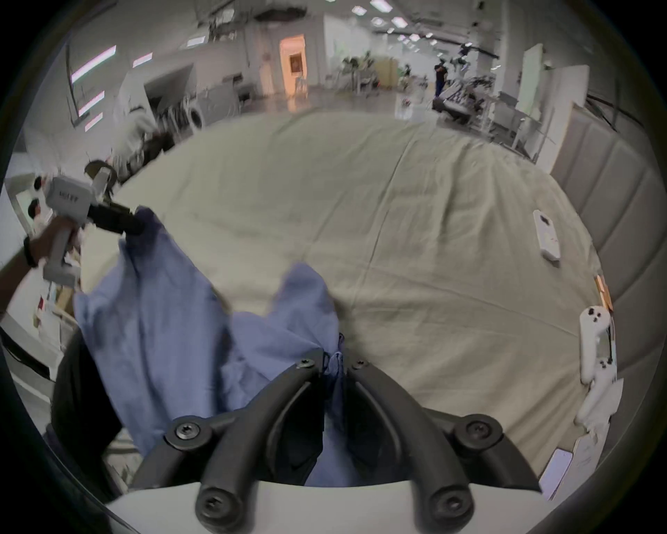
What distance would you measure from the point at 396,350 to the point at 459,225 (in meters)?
0.20

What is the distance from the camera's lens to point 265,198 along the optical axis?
0.985 feet

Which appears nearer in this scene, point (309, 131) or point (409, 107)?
point (309, 131)

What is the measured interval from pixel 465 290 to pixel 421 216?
12.1 centimetres

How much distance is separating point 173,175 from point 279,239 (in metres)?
0.56

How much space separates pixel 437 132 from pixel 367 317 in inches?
25.92

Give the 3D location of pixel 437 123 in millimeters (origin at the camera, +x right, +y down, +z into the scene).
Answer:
(1424, -1964, 1989)

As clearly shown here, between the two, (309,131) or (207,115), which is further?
(207,115)

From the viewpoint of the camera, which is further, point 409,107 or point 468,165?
point 409,107

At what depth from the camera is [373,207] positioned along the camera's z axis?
0.27 metres

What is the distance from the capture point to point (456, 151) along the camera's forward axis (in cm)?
39.9

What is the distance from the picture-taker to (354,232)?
24.4 cm

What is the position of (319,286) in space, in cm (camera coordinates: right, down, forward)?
(-1.2, 1.7, 17.2)

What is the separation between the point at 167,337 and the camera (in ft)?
0.53

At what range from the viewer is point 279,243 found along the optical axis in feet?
0.79

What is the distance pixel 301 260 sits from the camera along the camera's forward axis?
22.4cm

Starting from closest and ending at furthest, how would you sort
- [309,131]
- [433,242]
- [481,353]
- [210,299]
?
[481,353]
[210,299]
[433,242]
[309,131]

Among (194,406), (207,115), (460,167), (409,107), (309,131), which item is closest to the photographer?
(194,406)

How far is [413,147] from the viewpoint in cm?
39.9

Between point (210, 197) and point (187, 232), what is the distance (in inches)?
3.70

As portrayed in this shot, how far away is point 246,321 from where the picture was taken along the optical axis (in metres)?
0.17

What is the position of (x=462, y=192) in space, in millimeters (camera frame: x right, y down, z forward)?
(231, -133, 287)

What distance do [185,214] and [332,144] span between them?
1.196 feet
